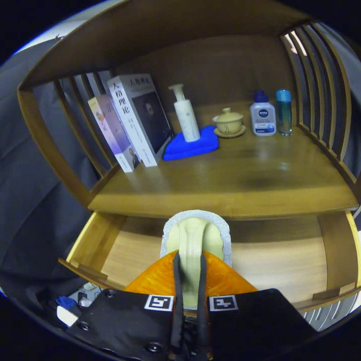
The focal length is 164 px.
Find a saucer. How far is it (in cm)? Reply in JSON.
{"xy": [231, 135], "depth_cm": 40.1}
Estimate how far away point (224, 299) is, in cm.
6.1
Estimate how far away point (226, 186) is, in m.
0.279
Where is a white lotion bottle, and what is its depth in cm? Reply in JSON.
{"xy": [262, 116], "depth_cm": 34.4}
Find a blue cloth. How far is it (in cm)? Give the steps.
Location: (192, 145)
Opposite edges: (165, 149), (217, 136)
Size in pixels = sqrt((217 - 165)**2 + (149 - 136)**2) = 54 px
Physical size ~ 13.5 cm
Distance from the camera = focal length * physical size / size in pixels = 164 * 13.5 / 54 = 41.0 cm
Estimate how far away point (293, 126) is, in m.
0.403
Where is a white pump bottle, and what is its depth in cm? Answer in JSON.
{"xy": [185, 115], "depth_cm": 37.3}
